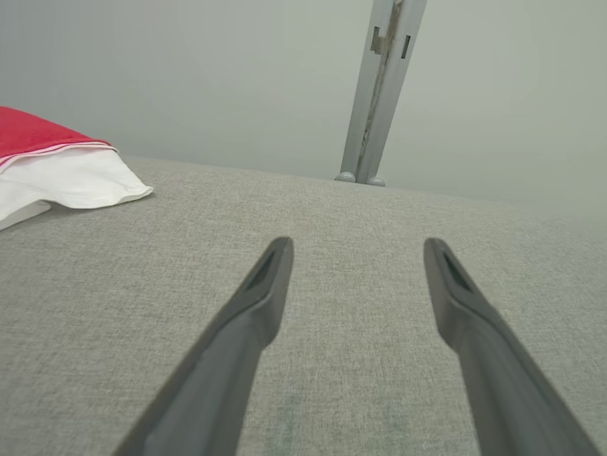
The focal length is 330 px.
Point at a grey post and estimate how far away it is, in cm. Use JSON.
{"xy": [382, 86], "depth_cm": 57.7}
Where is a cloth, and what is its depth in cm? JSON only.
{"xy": [21, 168], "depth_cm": 24.8}
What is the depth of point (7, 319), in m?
0.154
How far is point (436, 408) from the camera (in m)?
0.161
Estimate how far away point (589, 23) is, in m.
0.555
